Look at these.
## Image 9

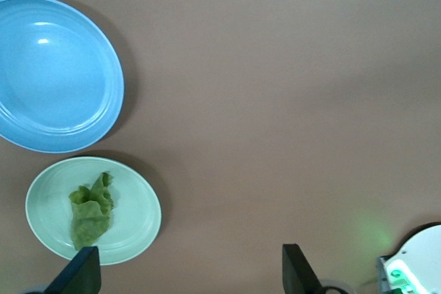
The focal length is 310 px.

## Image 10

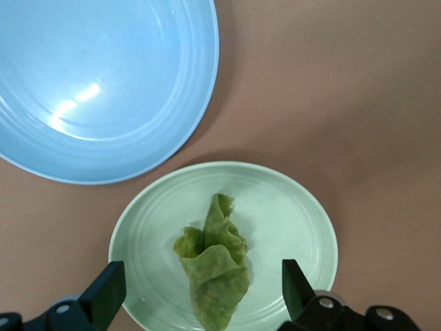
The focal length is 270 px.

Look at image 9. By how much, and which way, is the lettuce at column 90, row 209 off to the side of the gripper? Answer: 16.3 centimetres to the left
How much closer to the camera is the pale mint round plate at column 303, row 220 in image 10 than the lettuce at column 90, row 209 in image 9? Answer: 21.9 centimetres
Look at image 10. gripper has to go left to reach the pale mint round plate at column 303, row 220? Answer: no
